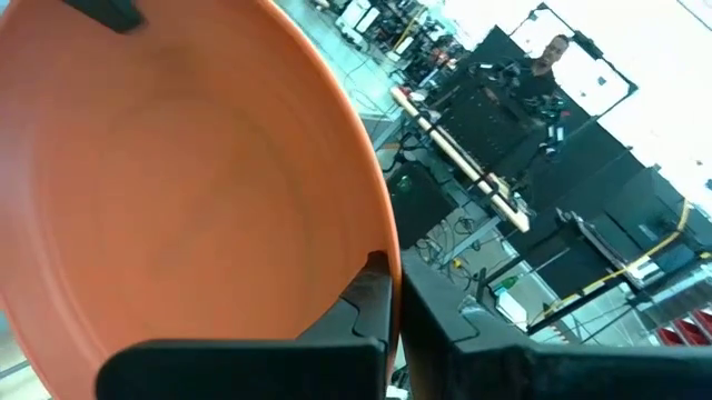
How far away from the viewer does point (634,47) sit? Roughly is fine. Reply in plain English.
271 cm, roughly.
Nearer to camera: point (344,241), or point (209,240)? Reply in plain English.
I'd say point (344,241).
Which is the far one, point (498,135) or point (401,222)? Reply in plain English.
Point (401,222) is further.
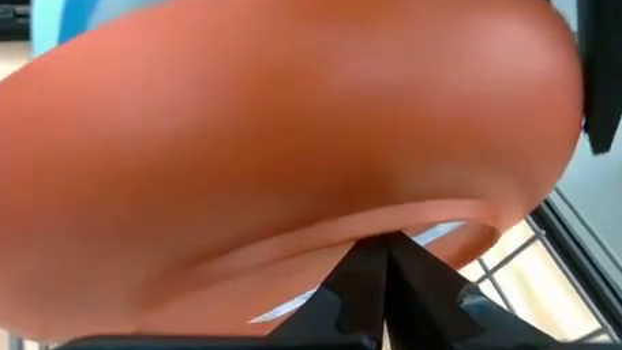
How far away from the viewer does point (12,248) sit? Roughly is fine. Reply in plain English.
9 cm, roughly.
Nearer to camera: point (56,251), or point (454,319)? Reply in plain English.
I'd say point (454,319).
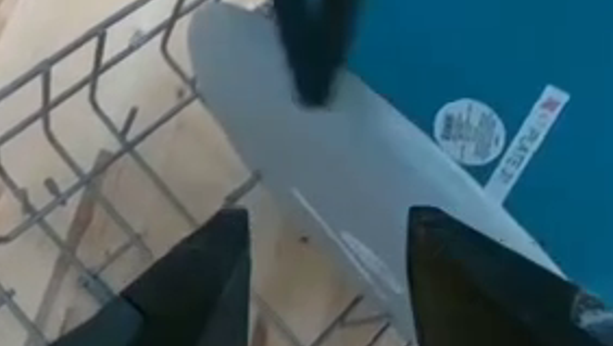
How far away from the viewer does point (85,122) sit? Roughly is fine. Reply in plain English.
46 cm, roughly.
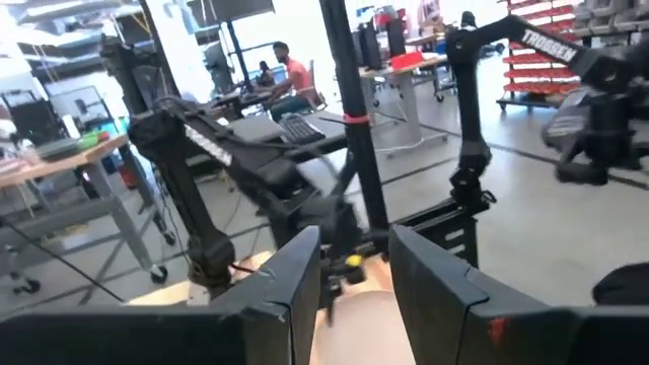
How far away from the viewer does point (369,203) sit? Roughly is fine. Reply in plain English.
70 cm, roughly.
